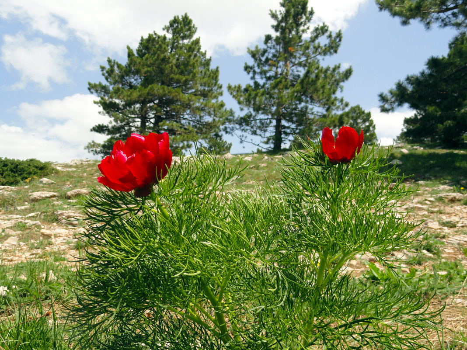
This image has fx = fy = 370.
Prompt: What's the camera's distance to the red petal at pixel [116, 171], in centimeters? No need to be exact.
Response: 35 cm

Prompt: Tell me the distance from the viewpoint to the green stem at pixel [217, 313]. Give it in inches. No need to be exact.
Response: 16 in

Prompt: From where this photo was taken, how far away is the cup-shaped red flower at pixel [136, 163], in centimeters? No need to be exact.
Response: 36 cm

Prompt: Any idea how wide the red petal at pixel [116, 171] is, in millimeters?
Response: 30 mm

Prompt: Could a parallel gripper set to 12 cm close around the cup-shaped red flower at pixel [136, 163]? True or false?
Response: True

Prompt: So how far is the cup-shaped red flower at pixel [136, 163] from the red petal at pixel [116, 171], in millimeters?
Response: 21 mm

